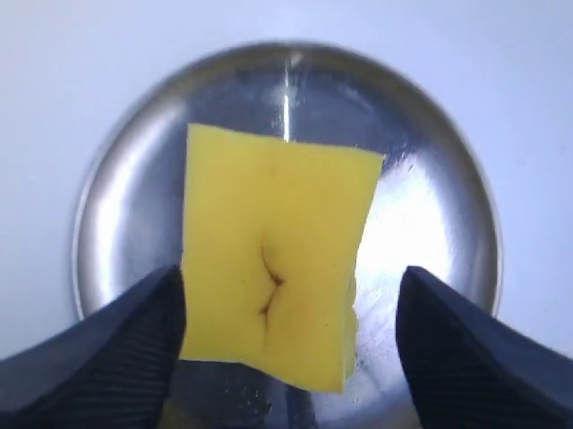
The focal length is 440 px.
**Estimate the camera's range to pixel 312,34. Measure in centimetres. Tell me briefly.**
32.7 centimetres, roughly.

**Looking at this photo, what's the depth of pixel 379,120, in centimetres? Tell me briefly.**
The camera is 30.6 centimetres from pixel 379,120.

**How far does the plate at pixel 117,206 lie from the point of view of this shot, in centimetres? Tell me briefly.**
I'd say 29.1 centimetres.

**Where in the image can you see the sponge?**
269,242

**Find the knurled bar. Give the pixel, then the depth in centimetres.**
I can't tell, because I don't see any knurled bar.

